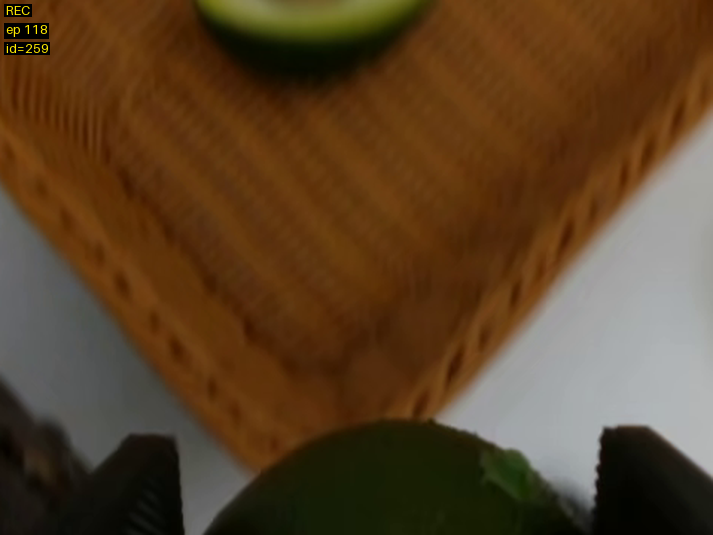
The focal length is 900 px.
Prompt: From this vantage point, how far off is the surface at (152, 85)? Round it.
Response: Estimated at 38 cm.

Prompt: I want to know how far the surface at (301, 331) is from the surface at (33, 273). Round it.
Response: Close to 10 cm.

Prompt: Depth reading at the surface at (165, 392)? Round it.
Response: Somewhere near 34 cm.

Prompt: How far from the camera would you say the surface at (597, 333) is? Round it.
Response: Estimated at 34 cm.

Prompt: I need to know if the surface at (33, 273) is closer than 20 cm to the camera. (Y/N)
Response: N

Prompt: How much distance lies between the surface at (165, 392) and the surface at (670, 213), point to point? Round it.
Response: Roughly 20 cm in a straight line.

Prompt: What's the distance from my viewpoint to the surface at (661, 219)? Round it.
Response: It's 35 cm away.

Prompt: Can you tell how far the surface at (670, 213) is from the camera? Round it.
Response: Its depth is about 35 cm.

